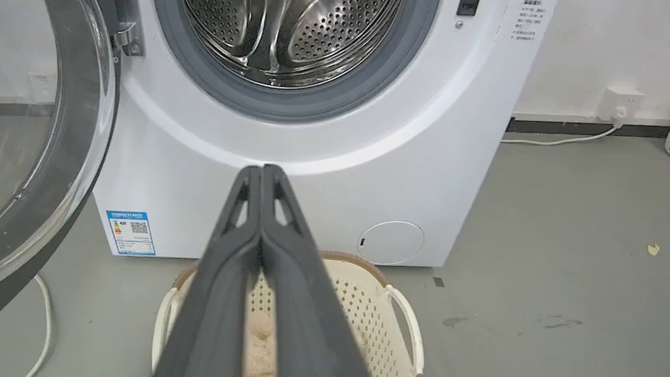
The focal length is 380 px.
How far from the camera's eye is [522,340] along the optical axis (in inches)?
26.99

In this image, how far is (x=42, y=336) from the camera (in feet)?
1.77

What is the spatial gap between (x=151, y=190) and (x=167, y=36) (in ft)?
0.79

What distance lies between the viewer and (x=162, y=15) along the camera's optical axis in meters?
0.41

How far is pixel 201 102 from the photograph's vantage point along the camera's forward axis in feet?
1.60

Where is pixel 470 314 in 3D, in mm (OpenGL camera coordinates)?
(226, -215, -710)

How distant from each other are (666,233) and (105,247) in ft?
3.91

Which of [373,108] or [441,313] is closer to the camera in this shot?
[373,108]

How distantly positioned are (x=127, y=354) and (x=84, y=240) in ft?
0.88

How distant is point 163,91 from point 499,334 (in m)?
0.65

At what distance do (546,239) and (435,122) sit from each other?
19.90 inches

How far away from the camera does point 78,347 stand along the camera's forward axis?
1.763 feet

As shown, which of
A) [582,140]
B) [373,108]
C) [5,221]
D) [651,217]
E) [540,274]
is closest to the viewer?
[5,221]

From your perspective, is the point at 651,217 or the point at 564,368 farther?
the point at 651,217

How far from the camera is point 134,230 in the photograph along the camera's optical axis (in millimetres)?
601

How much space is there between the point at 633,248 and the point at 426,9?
74.9 centimetres

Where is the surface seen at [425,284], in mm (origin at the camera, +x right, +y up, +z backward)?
(161, -174, -744)

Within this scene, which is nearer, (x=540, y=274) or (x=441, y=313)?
(x=441, y=313)

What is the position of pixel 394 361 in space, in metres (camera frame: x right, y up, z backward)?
(0.069, -0.210, -0.494)

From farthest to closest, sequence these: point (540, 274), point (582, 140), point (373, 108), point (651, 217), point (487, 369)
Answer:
point (582, 140)
point (651, 217)
point (540, 274)
point (487, 369)
point (373, 108)

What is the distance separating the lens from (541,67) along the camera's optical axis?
3.578 ft

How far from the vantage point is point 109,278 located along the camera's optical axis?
63.4 cm

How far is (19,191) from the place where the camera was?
12.26 inches
